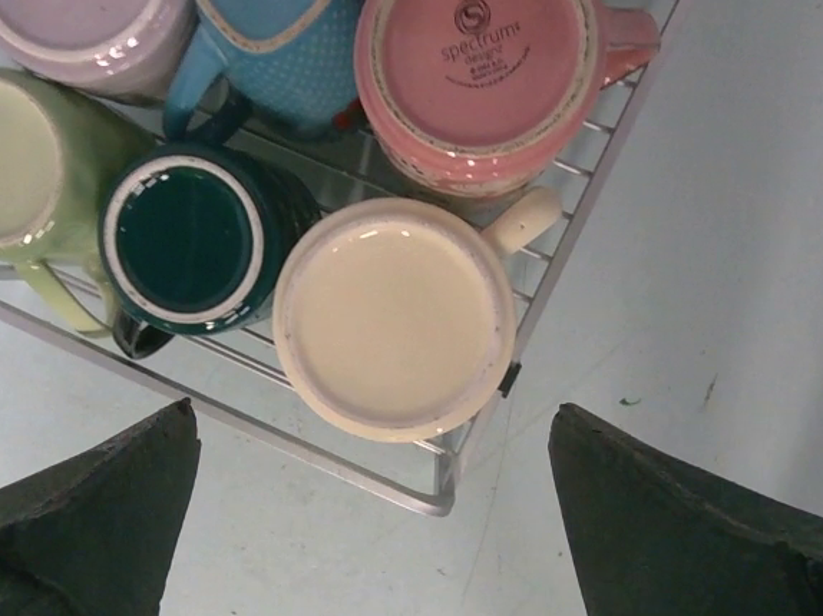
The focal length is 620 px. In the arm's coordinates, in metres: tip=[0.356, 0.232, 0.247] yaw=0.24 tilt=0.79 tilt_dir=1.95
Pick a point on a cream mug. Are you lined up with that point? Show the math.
Cream mug: at (396, 308)
Spot straight below the gripper: (409, 356)
Offset right in the image ≈ -0.006 m
Offset up in the image ≈ 0.019 m
Image right, in the arm's axes = (cos(yaw), sin(yaw)) = (cos(0.24), sin(0.24)) = (0.971, 0.238)
Image up, in the arm's axes = (-sin(yaw), cos(yaw)) = (-0.238, 0.971)
Move = offset right · image right + offset up · image up = -0.006 · (0.971, 0.238) + 0.019 · (-0.238, 0.971) = (-0.010, 0.017) m
New position = tip + move = (0.356, 0.232) + (-0.010, 0.017) = (0.346, 0.249) m
Length of the move = √((-0.010)² + 0.017²) = 0.01972 m
Lined up (within 0.02 m)? 0.01972 < 0.02, so yes
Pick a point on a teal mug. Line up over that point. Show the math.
Teal mug: at (210, 214)
Spot straight below the gripper: (409, 356)
Offset right in the image ≈ -0.083 m
Offset up in the image ≈ 0.057 m
Image right, in the arm's axes = (cos(yaw), sin(yaw)) = (cos(0.24), sin(0.24)) = (0.971, 0.238)
Image up, in the arm's axes = (-sin(yaw), cos(yaw)) = (-0.238, 0.971)
Move = offset right · image right + offset up · image up = -0.083 · (0.971, 0.238) + 0.057 · (-0.238, 0.971) = (-0.094, 0.036) m
New position = tip + move = (0.356, 0.232) + (-0.094, 0.036) = (0.262, 0.268) m
Length of the move = √((-0.094)² + 0.036²) = 0.101 m
Lined up to begin with (within 0.02 m)? 0.101 ≥ 0.02, so no
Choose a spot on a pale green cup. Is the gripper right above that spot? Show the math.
Pale green cup: at (20, 151)
Spot straight below the gripper: (409, 356)
Offset right in the image ≈ -0.164 m
Offset up in the image ≈ 0.084 m
Image right, in the arm's axes = (cos(yaw), sin(yaw)) = (cos(0.24), sin(0.24)) = (0.971, 0.238)
Image up, in the arm's axes = (-sin(yaw), cos(yaw)) = (-0.238, 0.971)
Move = offset right · image right + offset up · image up = -0.164 · (0.971, 0.238) + 0.084 · (-0.238, 0.971) = (-0.179, 0.043) m
New position = tip + move = (0.356, 0.232) + (-0.179, 0.043) = (0.177, 0.275) m
Length of the move = √((-0.179)² + 0.043²) = 0.184 m
Lined up (within 0.02 m)? 0.184 ≥ 0.02, so no
